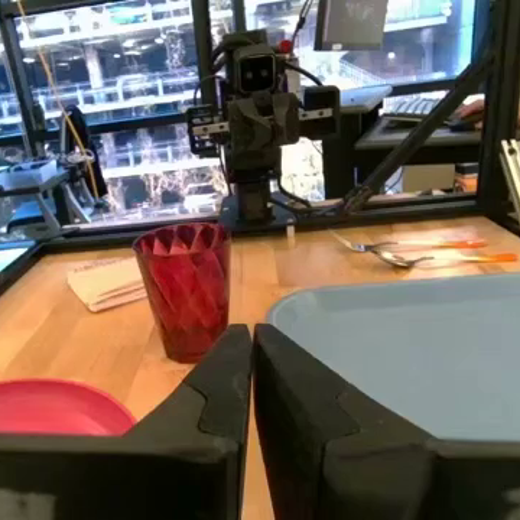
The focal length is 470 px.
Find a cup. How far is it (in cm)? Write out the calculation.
Pixel: (195, 276)
Endpoints: (151, 303), (228, 280)
Size in pixels = sqrt((228 - 151)**2 + (303 - 280)**2) = 80 px
Actual size ~ 7.7 cm
Depth = focal length * actual size / size in pixels = 470 * 7.7 / 80 = 45.2 cm
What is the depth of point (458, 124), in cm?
108.3
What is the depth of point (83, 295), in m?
0.636
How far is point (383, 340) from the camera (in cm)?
45.2
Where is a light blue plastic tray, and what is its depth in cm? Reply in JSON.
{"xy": [507, 356], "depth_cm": 40.2}
